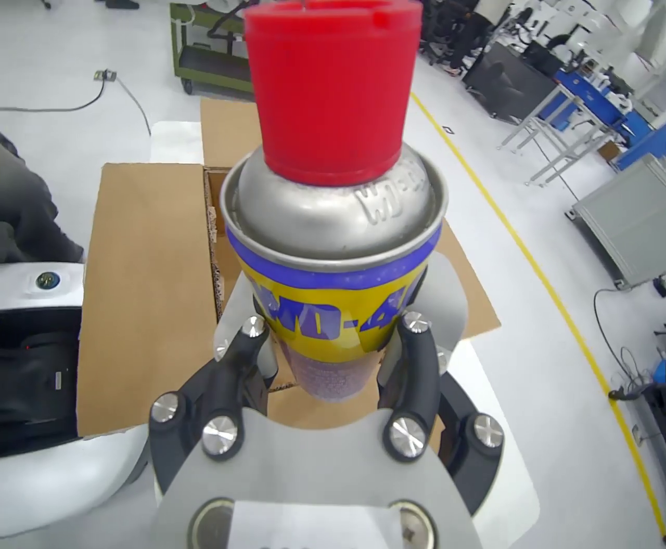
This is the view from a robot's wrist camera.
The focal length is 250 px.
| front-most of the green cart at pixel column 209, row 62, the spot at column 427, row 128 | the green cart at pixel column 209, row 62 |
